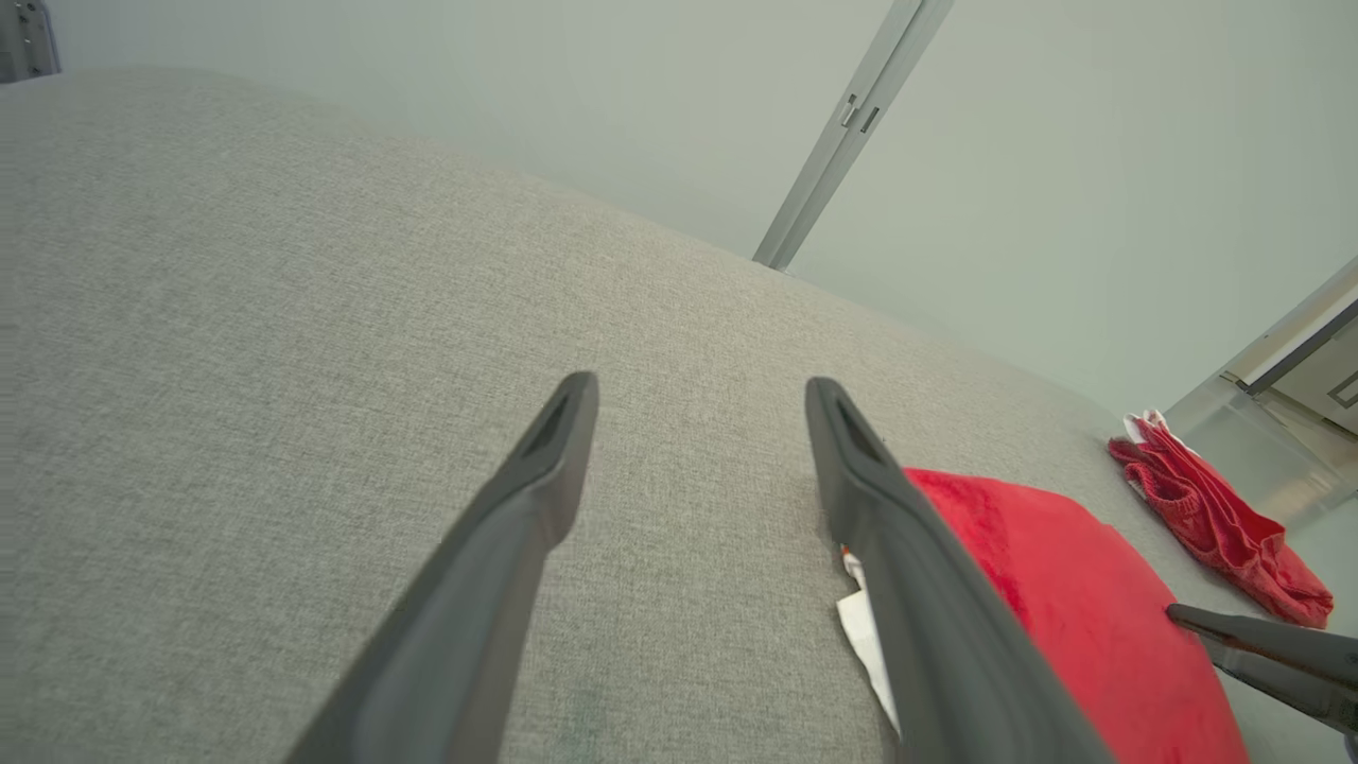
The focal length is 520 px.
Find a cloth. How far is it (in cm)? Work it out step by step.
Position in the image: (1228, 534)
Edge pixels: (1194, 557), (1244, 502)
Apparent size = √((1244 − 1194)² + (557 − 502)²) = 74 px
Real size ≈ 5.6 cm
Depth = focal length × real size ÷ apparent size = 520 × 5.6 ÷ 74 = 39.4 cm
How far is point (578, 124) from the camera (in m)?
0.666
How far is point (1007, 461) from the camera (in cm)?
35.8
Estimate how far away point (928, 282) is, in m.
0.842
